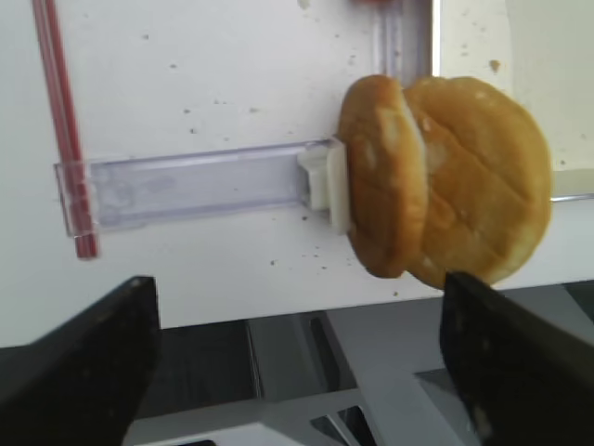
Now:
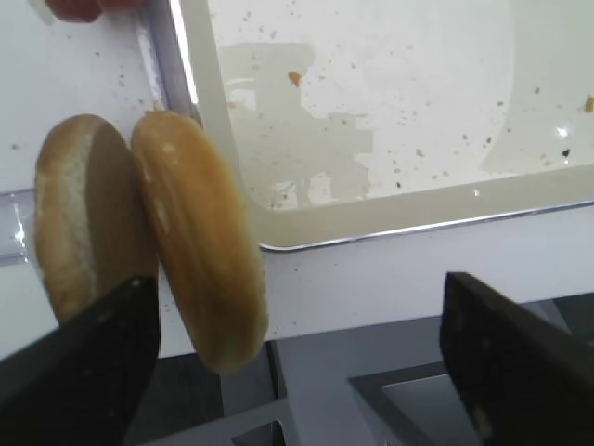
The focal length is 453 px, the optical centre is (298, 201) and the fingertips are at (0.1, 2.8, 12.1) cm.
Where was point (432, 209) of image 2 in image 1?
out of view
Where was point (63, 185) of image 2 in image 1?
[407, 118]
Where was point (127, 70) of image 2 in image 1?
[358, 51]
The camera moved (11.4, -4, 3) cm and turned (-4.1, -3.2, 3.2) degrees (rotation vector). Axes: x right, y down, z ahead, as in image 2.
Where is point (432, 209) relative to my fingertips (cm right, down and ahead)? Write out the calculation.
Same point in image 1: out of view, so can't triangulate
Estimated depth ≈ 20.8 cm
Right of the camera = (x − centre x) × depth ÷ focal length = (432 − 298) × 20.8 ÷ 453 = 6.2 cm
Down from the camera = (y − centre y) × depth ÷ focal length = (209 − 201) × 20.8 ÷ 453 = 0.4 cm
Offset = (right, down, depth) − fingertips = (6.2, 0.4, 20.8) − (0.1, 2.8, 12.1) = (6.1, -2.4, 8.7) cm
Would the fingertips close on that exact spot? no
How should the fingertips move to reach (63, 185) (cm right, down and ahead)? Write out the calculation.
Same point in image 1: (407, 118)
Lens distortion: small
With the camera's turn undone = (407, 118) rotated by (4.1, 3.2, -3.2) degrees = (430, 76)
Shift in x = 430 − 63 = 367 px
Pixels from centre = 430 − 298 = 132 px
Depth = (focal length × move right − pixels from centre × move ahead) ÷ shift = (453 × 11.4 − 132 × 3) ÷ 367 = (5164.2 − 396) ÷ 367 = 4768.2 ÷ 367 = 13.0 cm
Right of the camera = (x − centre x) × depth ÷ focal length = (63 − 298) × 13.0 ÷ 453 = -6.7 cm
Down from the camera = (y − centre y) × depth ÷ focal length = (185 − 201) × 13.0 ÷ 453 = -0.5 cm
Offset = (right, down, depth) − fingertips = (-6.7, -0.5, 13.0) − (0.1, 2.8, 12.1) = (-6.8, -3.3, 0.9) cm
Would the fingertips close on that exact spot? no
